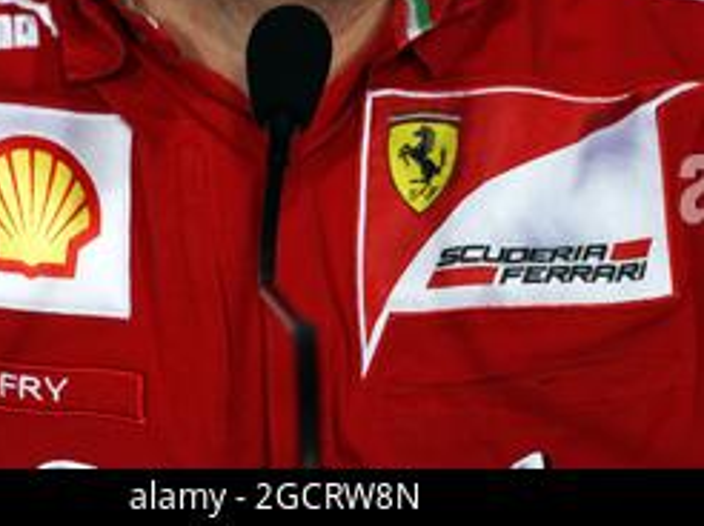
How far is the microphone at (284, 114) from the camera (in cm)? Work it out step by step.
Opposite edges: (299, 5), (299, 462)
Actual span across the line of sight ≈ 13.7 cm
Span in the image = 462 - 5 = 457 px
Focal length ≈ 8000 px
Distance = focal length · actual span / span in the image = 8000 · 13.7 / 457 = 239.8 cm
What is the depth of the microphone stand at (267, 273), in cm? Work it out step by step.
Opposite edges: (271, 124), (307, 468)
Actual span across the line of sight ≈ 9.9 cm
Span in the image = √((307 - 271)² + (468 - 124)²) = 346 px
Distance = focal length · actual span / span in the image = 8000 · 9.9 / 346 = 228.9 cm
